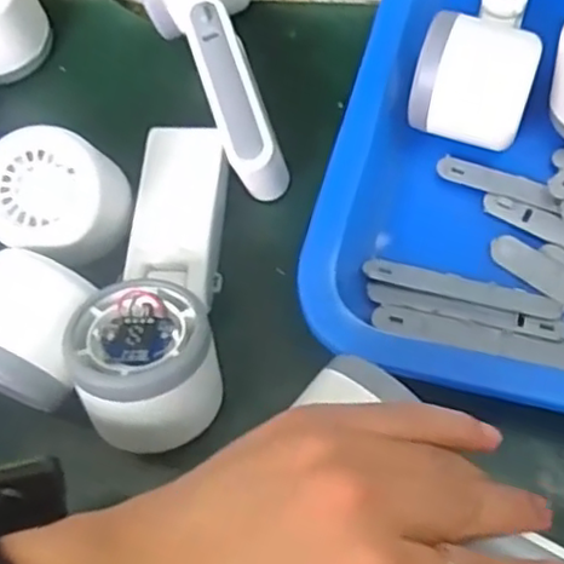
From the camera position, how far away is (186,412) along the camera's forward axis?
332 millimetres

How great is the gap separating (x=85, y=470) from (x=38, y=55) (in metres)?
0.24

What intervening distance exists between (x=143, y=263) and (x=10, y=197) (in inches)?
2.51

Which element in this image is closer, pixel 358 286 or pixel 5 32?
pixel 358 286

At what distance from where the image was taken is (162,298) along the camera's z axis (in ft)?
1.08

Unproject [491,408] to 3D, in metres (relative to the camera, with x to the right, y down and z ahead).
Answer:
(0.095, 0.057, 0.334)

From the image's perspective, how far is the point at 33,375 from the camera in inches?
13.08

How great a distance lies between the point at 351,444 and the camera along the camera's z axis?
0.24m

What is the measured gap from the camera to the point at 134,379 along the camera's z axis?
29.8 centimetres

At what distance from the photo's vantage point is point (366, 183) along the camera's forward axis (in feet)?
1.27

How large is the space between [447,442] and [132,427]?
0.14 meters

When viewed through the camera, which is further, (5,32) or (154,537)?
(5,32)

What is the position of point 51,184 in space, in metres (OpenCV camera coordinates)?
(-0.103, -0.044, 0.356)

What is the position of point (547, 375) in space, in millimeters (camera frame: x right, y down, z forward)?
(118, 42, 328)

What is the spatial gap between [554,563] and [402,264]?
15.6cm

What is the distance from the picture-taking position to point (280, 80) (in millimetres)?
430

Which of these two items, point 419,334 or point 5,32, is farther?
point 5,32

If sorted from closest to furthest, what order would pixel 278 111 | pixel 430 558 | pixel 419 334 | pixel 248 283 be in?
pixel 430 558, pixel 419 334, pixel 248 283, pixel 278 111

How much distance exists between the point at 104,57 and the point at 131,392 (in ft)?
0.79

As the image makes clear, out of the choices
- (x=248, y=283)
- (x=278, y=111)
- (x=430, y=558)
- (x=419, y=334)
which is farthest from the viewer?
(x=278, y=111)

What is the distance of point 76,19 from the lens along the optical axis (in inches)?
17.98

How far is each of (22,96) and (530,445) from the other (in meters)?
0.35

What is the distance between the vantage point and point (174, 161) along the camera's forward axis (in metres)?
0.38
